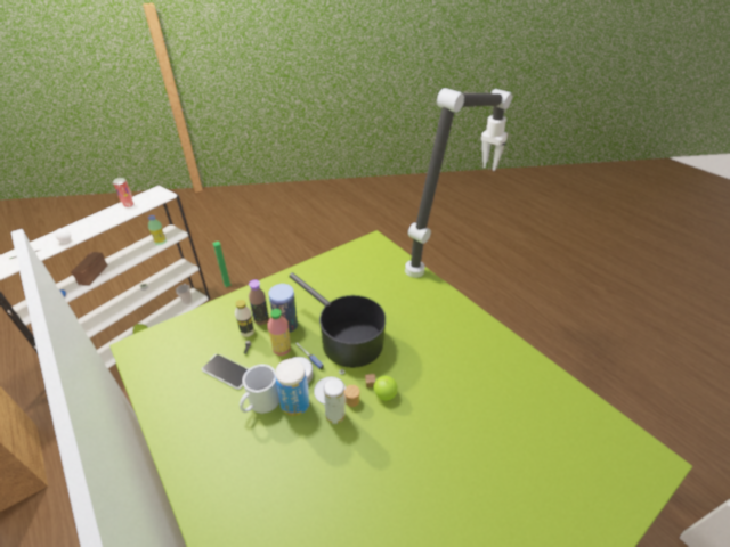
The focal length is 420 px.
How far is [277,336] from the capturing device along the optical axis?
1.229 meters

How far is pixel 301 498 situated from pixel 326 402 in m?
0.220

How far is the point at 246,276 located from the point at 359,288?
4.658 feet

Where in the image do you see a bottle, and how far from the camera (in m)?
(258, 303), 1.317 m

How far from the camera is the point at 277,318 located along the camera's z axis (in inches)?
47.29

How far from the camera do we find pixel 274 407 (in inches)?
45.11

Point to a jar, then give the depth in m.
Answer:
(292,386), 1.047 m

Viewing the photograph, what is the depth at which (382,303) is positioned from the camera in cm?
146.6

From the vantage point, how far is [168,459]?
3.398 feet

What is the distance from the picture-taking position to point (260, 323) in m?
1.373

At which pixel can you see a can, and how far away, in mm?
(334, 400), 1043 mm

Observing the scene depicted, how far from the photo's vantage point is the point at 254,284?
1.294 meters

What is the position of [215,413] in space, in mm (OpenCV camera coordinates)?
(-405, 378, 1135)

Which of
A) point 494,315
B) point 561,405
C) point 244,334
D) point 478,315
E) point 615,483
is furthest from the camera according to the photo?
point 494,315

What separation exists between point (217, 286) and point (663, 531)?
2501 millimetres

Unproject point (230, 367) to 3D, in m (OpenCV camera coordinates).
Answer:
(-0.395, 0.278, 1.239)

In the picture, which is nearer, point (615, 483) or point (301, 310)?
point (615, 483)

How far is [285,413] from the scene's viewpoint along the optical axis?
113.1cm

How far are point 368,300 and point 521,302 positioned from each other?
159.0cm

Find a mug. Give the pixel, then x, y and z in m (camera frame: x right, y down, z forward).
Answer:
[259,382], at (-0.296, 0.306, 1.178)

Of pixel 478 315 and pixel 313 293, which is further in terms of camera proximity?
pixel 478 315
